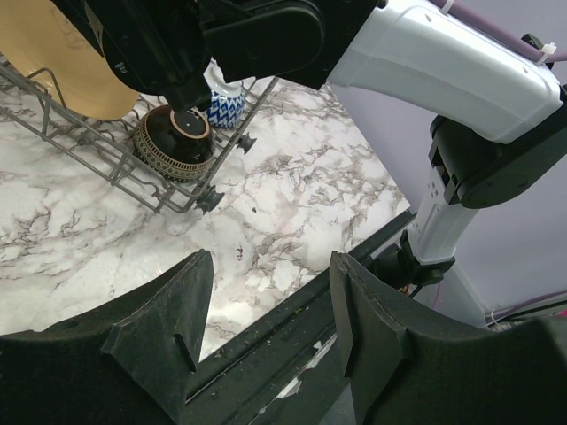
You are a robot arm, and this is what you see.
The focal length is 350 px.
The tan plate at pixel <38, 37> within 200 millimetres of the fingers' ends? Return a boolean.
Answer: false
